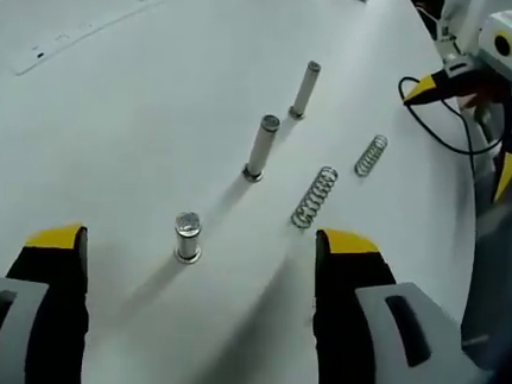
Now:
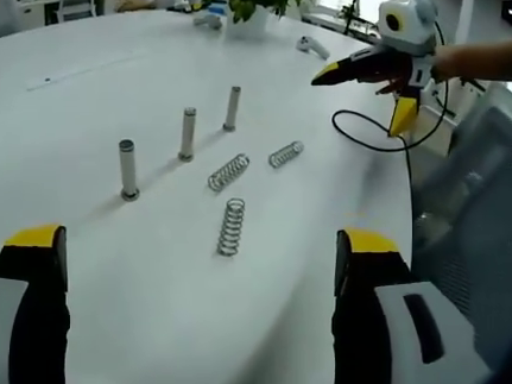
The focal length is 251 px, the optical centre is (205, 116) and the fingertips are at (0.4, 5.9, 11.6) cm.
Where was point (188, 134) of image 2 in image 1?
[263, 151]
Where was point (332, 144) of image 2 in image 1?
[409, 127]
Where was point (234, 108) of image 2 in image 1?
[308, 92]
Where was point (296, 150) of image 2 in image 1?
[380, 147]
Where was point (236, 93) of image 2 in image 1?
[314, 73]
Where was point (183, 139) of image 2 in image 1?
[254, 155]
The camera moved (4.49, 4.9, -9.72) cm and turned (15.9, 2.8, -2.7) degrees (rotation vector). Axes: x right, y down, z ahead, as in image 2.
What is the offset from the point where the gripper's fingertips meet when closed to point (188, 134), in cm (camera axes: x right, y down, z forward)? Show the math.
Match in image 1: (263, 151)
Lens distortion: small
Corrected for the turn = (263, 151) rotated by (-15.9, -2.8, 2.7) degrees = (251, 229)
Shift in y = 229 − 134 = 95 px
Pixels from centre = 229 − 116 = 113 px
Depth = (focal length × move down − pixels from centre × move ahead) ÷ shift = (251 × 4.9 − 113 × (-9.72)) ÷ 95 = (1229.9 − (-1098.36)) ÷ 95 = 2328.26 ÷ 95 = 24.5 cm
Right of the camera = (x − centre x) × depth ÷ focal length = (188 − 205) × 24.5 ÷ 251 = -1.7 cm
Down from the camera = (y − centre y) × depth ÷ focal length = (134 − 116) × 24.5 ÷ 251 = 1.8 cm
Offset = (right, down, depth) − fingertips = (-1.7, 1.8, 24.5) − (0.4, 5.9, 11.6) = (-2.1, -4.1, 12.9) cm
Would closing now pinch that exact spot? no
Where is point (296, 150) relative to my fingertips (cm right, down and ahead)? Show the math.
Match in image 1: (380, 147)
Lens distortion: noticeable, but triangulation still works here
Corrected for the turn = (380, 147) rotated by (-15.9, -2.8, 2.7) degrees = (372, 229)
Shift in y = 229 − 150 = 79 px
Pixels from centre = 229 − 116 = 113 px
Depth = (focal length × move down − pixels from centre × move ahead) ÷ shift = (251 × 4.9 − 113 × (-9.72)) ÷ 79 = (1229.9 − (-1098.36)) ÷ 79 = 2328.26 ÷ 79 = 29.5 cm
Right of the camera ≈ 11.2 cm
Down from the camera ≈ 4.2 cm
Offset = (right, down, depth) − fingertips = (11.2, 4.2, 29.5) − (0.4, 5.9, 11.6) = (10.8, -1.7, 17.9) cm
Would closing now pinch that exact spot? no
